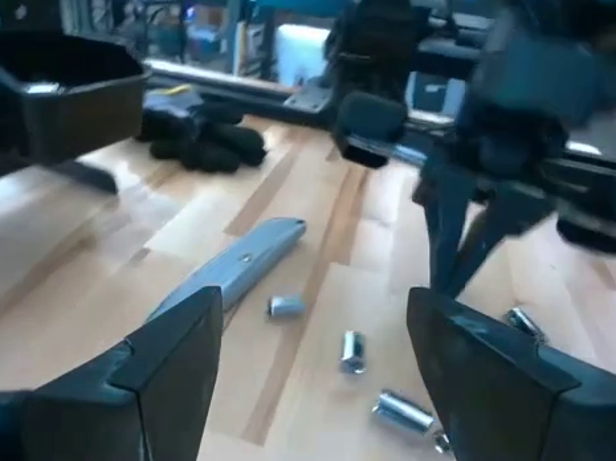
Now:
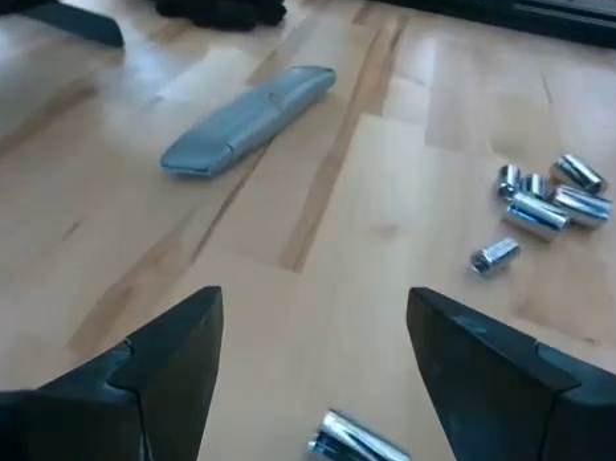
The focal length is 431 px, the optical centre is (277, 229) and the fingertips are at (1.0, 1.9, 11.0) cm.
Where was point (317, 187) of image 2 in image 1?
[282, 354]
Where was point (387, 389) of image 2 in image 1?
out of view
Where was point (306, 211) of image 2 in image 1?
[270, 379]
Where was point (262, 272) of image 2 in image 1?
[228, 446]
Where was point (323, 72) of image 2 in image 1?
[296, 223]
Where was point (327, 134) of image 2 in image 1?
[296, 287]
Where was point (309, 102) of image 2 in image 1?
[281, 254]
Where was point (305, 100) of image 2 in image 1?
[278, 252]
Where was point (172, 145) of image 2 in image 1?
[158, 306]
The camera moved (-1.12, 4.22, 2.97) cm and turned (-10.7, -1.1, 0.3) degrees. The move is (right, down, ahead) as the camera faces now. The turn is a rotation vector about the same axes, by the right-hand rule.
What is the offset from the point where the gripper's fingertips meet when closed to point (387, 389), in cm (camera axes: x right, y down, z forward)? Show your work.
Match in image 1: out of view, so can't triangulate
Depth ≈ 14.5 cm
Right of the camera = (x − centre x) × depth ÷ focal length = (387 − 277) × 14.5 ÷ 431 = 3.7 cm
Down from the camera = (y − centre y) × depth ÷ focal length = (389 − 229) × 14.5 ÷ 431 = 5.4 cm
Offset = (right, down, depth) − fingertips = (3.7, 5.4, 14.5) − (1.0, 1.9, 11.0) = (2.7, 3.5, 3.5) cm
Is that point where the fingertips would close? no
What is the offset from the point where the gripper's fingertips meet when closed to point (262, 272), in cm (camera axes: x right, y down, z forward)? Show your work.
Match in image 1: (228, 446)
Lens distortion: small
Corrected for the turn = (228, 446) rotated by (10.7, 1.1, -0.3) degrees = (240, 353)
Shift in y = 353 − 272 = 81 px
Pixels from centre = 353 − 229 = 124 px
Depth = (focal length × move down − pixels from centre × move ahead) ÷ shift = (431 × 4.22 − 124 × 2.97) ÷ 81 = (1818.82 − 368.28) ÷ 81 = 1450.54 ÷ 81 = 17.9 cm
Right of the camera = (x − centre x) × depth ÷ focal length = (262 − 277) × 17.9 ÷ 431 = -0.6 cm
Down from the camera = (y − centre y) × depth ÷ focal length = (272 − 229) × 17.9 ÷ 431 = 1.8 cm
Offset = (right, down, depth) − fingertips = (-0.6, 1.8, 17.9) − (1.0, 1.9, 11.0) = (-1.6, -0.1, 6.9) cm
Is that point where the fingertips would close? no
